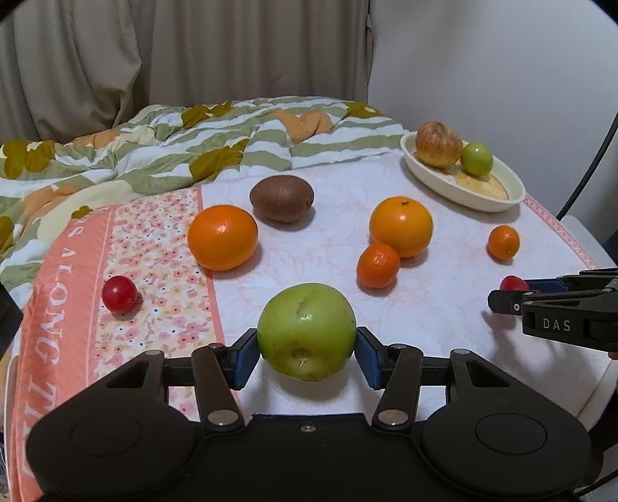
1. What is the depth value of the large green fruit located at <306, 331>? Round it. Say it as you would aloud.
Twelve centimetres.
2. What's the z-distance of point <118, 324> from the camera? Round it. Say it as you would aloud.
Nineteen centimetres.
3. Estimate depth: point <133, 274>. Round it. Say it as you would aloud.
Twenty-two centimetres.
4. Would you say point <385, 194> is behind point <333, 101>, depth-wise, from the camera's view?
No.
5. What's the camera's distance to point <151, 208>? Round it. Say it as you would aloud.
Twenty-nine centimetres.
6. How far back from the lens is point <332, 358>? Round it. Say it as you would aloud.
Thirteen centimetres.
